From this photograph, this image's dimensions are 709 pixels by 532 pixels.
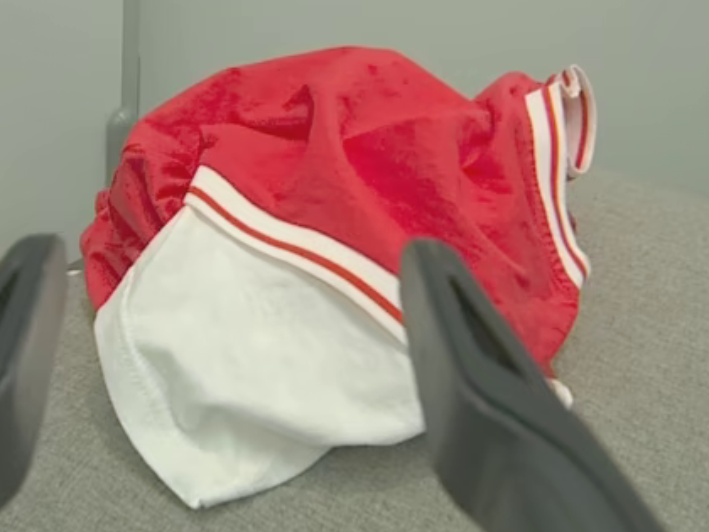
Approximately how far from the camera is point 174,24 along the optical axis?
3.414ft

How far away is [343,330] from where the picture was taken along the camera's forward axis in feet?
0.962

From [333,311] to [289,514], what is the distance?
70 mm

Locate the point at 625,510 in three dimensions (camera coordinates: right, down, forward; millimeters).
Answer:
(22, 20, 74)

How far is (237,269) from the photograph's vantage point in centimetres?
30.3

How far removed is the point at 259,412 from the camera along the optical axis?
0.273 metres

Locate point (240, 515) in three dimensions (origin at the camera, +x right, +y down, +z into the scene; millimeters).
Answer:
(-38, 83, 277)

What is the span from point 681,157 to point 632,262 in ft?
1.531

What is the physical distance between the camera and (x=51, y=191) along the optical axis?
79.9cm

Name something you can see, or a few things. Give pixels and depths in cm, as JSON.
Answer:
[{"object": "garment", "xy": [335, 215], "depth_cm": 30.6}]

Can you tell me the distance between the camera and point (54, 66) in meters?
0.743

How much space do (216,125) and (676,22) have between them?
616 millimetres

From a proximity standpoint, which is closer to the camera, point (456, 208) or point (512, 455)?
point (512, 455)

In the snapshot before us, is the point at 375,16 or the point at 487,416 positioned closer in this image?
the point at 487,416

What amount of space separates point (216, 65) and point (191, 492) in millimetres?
840

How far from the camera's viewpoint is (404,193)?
1.030 ft

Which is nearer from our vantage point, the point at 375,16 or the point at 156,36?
the point at 375,16

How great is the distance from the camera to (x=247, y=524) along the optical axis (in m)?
0.275
